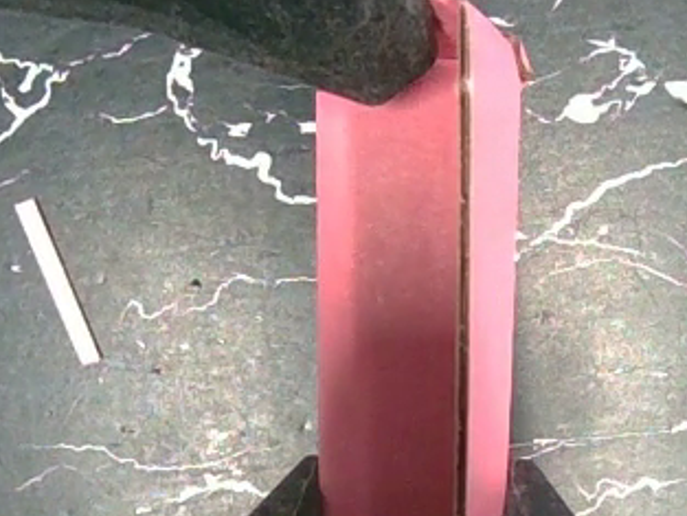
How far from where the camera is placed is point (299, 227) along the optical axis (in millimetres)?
199

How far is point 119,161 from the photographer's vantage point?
0.203 meters

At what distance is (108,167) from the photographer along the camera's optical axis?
0.203 meters

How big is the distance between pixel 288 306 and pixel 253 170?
28mm

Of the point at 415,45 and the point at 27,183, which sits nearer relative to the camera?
the point at 415,45

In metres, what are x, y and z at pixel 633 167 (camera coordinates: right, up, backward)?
(0.059, 0.018, -0.191)

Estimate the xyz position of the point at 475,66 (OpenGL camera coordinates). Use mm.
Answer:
(15, 21, -107)

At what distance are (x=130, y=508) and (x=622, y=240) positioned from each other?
0.118 meters

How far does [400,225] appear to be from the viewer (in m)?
0.112

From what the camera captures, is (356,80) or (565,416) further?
(565,416)

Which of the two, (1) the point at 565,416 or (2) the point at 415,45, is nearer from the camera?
(2) the point at 415,45

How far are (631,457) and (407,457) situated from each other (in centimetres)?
9.8

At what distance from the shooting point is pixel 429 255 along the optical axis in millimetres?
110

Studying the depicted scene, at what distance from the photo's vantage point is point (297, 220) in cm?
19.9

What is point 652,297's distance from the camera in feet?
0.627

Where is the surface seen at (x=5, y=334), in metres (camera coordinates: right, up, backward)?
(-0.069, -0.017, -0.207)

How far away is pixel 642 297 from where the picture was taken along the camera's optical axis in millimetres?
191

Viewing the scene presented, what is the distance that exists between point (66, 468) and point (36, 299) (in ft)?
0.118

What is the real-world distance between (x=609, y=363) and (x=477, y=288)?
3.67 inches

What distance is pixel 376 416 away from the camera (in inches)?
4.47
